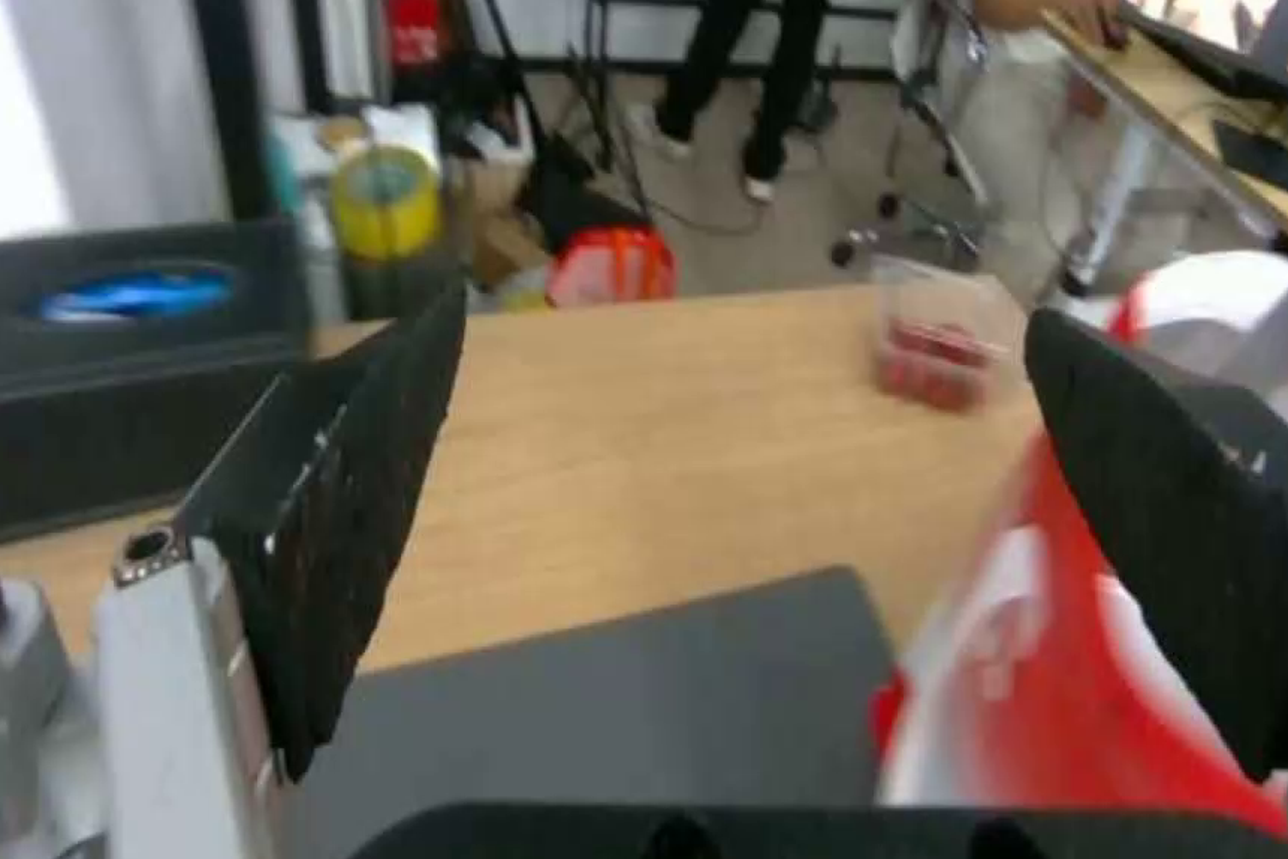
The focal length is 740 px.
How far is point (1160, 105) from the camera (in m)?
1.308
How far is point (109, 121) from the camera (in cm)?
60.4
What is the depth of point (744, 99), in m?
2.984
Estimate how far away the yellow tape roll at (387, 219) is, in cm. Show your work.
True size ≈ 13.4 cm
Edges: (378, 149), (392, 258)
Size in the image = √((392 − 378)² + (258 − 149)²) = 110 px
Distance from the camera = focal length × true size ÷ size in the image = 740 × 13.4 ÷ 110 = 90.1 cm
